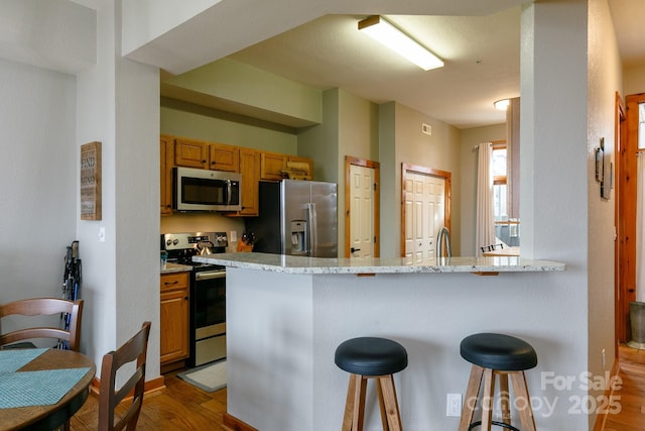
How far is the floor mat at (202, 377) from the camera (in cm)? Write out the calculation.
Opposite edges: (177, 376), (226, 361)
True size ≈ 41.6 cm
Apparent size = √((226 − 177)² + (376 − 361)²) = 51 px
Focal length ≈ 380 px
Depth = focal length × true size ÷ apparent size = 380 × 41.6 ÷ 51 = 310.0 cm
